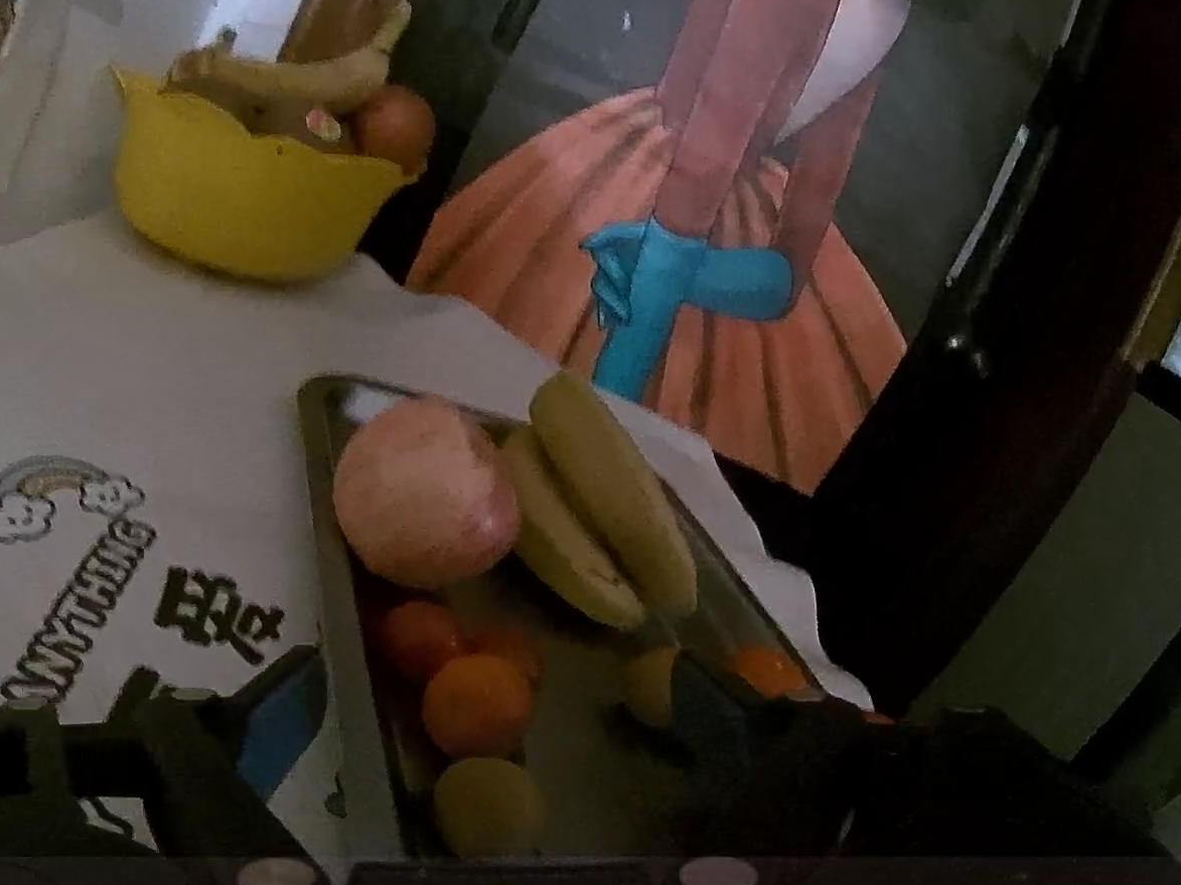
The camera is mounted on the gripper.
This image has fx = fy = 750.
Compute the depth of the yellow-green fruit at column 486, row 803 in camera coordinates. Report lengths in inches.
About 7in from the camera.

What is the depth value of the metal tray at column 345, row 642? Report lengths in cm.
Around 21cm.

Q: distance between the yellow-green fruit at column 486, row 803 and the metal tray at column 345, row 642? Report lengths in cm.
About 6cm.

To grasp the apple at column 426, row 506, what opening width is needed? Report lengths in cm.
Just about 6cm.

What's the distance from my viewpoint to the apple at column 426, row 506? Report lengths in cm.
Roughly 23cm.

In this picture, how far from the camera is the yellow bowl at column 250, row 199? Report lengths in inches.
Close to 15in.

